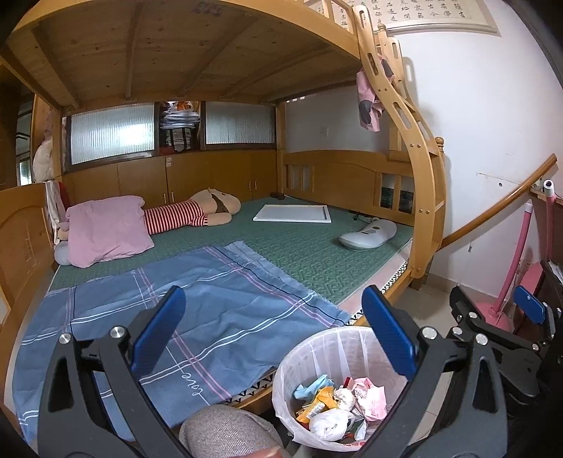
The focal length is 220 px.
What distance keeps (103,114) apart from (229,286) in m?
1.560

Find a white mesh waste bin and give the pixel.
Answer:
(316, 352)

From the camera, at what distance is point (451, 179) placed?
93.7 cm

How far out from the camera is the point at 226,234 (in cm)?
116.5

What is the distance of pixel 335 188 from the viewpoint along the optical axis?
1.585 meters

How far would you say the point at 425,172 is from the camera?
65.6 cm

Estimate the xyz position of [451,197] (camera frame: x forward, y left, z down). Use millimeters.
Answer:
(961, -1073, -177)

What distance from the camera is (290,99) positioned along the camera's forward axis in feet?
5.619

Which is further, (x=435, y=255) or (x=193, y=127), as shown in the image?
(x=193, y=127)

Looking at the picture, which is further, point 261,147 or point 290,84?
point 261,147

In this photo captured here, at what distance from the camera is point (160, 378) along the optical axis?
0.331 metres

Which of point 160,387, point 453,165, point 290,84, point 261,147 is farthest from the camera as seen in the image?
point 261,147

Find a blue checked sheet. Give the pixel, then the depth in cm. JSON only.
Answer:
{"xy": [197, 310], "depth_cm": 56.9}

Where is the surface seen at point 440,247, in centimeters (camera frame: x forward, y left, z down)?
(102.7, -102.3, 12.9)

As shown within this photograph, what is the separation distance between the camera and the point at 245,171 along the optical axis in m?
1.871

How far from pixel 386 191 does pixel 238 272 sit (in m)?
1.075

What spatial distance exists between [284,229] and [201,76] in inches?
42.92

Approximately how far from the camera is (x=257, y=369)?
0.373 m

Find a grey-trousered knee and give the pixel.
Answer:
(225, 429)

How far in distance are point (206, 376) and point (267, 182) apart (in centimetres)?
184.1
